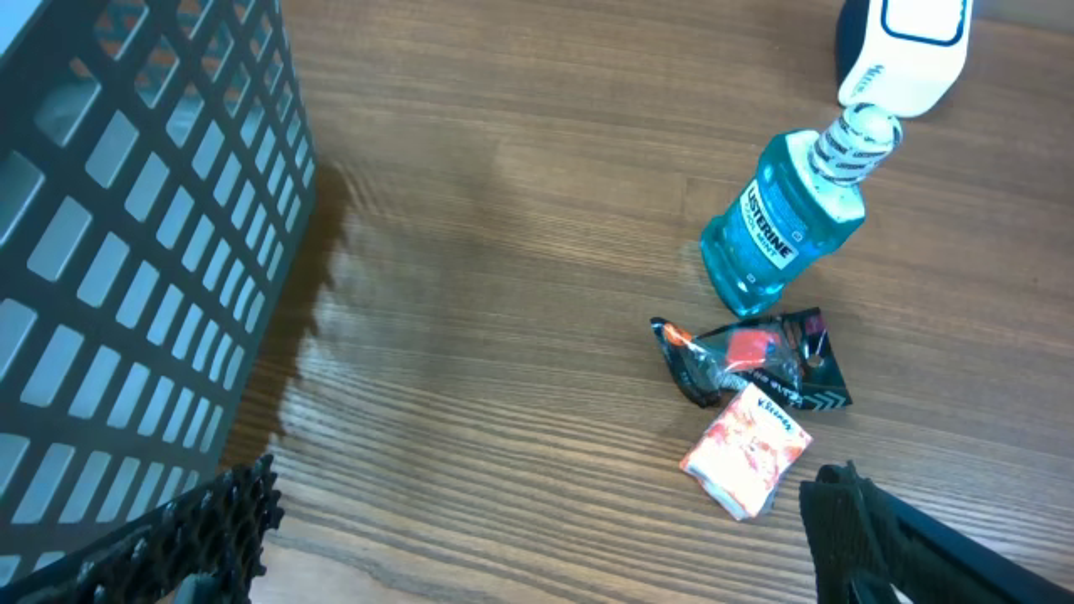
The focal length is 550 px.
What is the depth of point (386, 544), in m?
0.338
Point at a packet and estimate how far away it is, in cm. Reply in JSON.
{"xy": [769, 351], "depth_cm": 38.1}
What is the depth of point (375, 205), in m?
0.430
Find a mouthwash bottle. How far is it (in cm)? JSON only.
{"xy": [796, 212], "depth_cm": 31.6}
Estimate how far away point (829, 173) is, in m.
0.296
